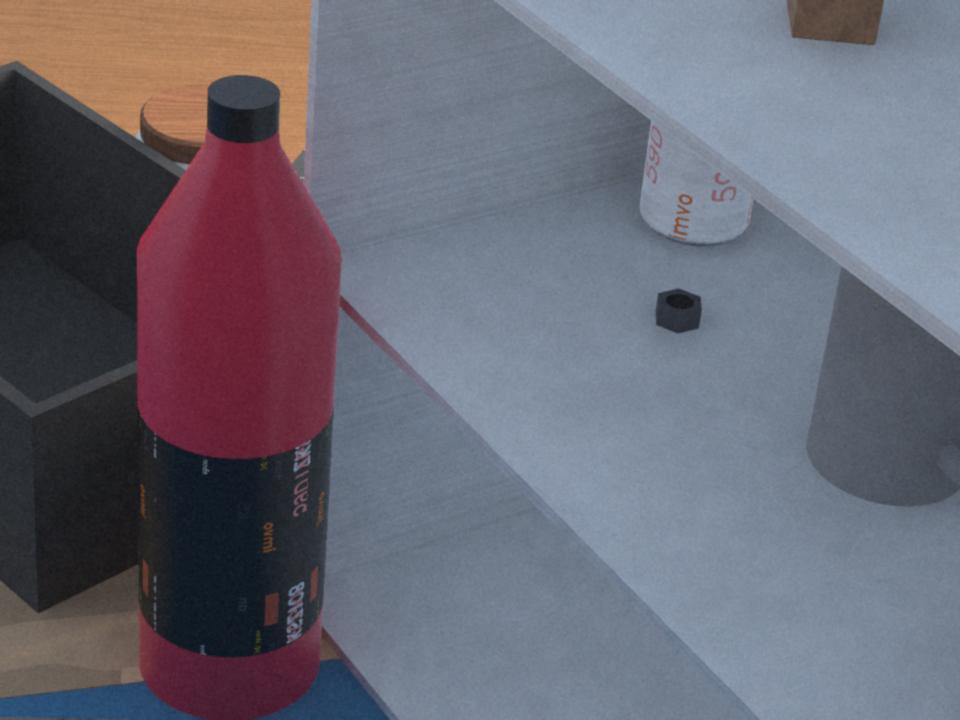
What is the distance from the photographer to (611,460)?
3.095 feet

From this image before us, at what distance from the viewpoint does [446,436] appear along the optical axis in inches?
45.73

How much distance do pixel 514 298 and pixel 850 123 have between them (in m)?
0.283

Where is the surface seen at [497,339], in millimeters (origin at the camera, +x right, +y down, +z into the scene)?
(8, -9, 1010)

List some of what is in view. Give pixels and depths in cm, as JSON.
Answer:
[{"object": "nut", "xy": [678, 310], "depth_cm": 102.3}]

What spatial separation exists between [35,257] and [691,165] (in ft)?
1.650

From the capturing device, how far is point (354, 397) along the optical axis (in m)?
1.112

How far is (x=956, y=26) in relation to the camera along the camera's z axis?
85.5 cm

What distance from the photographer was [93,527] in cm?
114.0

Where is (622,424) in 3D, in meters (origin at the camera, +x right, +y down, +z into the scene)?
(0.060, 0.027, 0.965)

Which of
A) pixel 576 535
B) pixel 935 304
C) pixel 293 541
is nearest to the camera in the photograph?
pixel 935 304

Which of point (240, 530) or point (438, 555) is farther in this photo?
point (438, 555)

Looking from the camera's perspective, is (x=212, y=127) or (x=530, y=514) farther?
(x=530, y=514)

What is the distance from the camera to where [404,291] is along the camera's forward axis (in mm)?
1037

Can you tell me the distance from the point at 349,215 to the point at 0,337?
0.359m

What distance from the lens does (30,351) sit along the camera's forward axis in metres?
1.321

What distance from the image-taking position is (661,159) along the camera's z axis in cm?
107.1

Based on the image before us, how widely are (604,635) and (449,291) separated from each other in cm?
21.6
